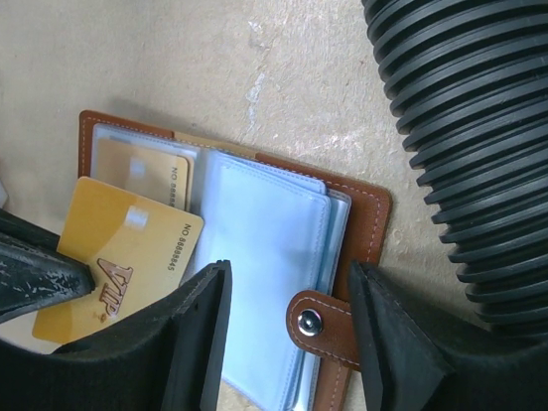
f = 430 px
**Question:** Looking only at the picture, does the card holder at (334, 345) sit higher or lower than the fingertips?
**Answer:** lower

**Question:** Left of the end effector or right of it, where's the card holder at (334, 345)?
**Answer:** right

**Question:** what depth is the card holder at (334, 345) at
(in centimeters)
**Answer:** 15.0

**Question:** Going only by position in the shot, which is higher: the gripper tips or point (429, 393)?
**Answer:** the gripper tips

